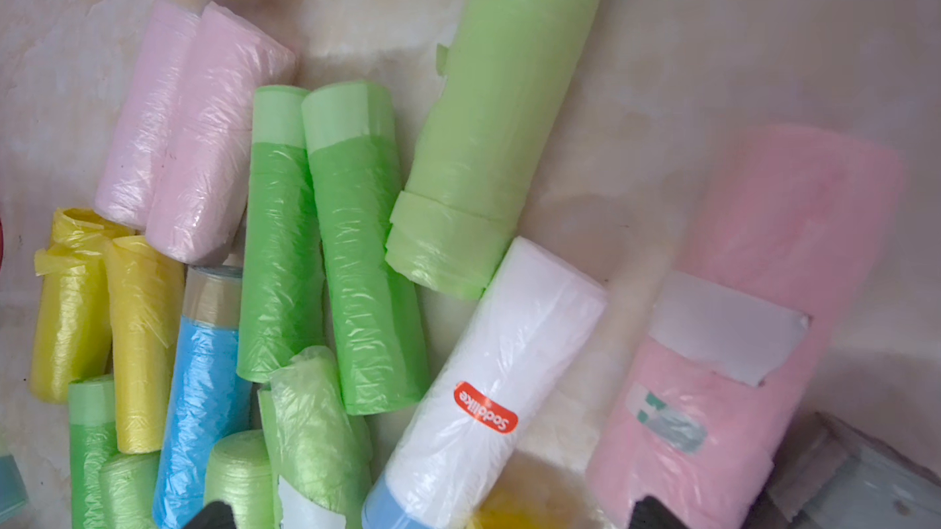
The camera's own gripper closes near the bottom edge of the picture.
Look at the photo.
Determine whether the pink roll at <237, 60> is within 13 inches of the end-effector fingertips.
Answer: yes
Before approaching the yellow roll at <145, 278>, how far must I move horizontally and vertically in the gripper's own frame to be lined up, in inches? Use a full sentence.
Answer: Move the gripper 6.9 inches to the left and 1.5 inches down.
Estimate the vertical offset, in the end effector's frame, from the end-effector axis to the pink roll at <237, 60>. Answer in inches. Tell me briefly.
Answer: Shift 3.0 inches up.
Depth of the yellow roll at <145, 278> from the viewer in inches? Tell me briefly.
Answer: Estimated at 10.9 inches.
